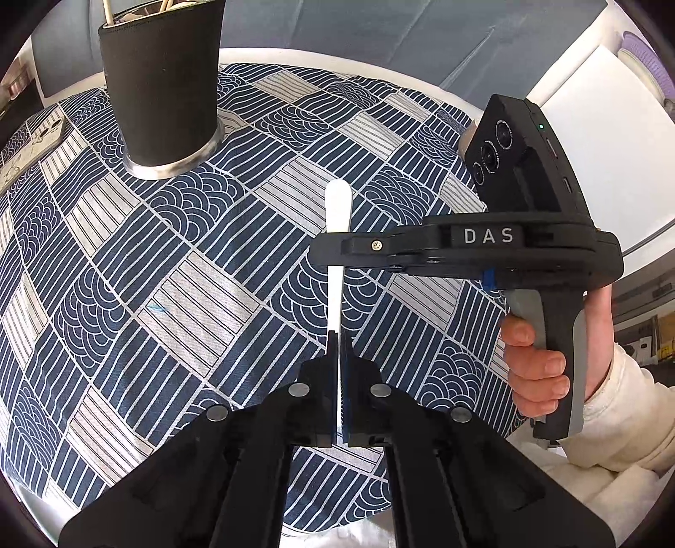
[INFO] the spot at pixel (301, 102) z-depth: 29.1 cm.
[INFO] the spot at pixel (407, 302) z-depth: 23.0 cm.
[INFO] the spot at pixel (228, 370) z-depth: 16.5 cm.
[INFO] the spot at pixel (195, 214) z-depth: 19.7 cm.
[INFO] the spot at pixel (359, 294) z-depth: 21.9 cm.
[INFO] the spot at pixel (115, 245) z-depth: 16.3 cm.
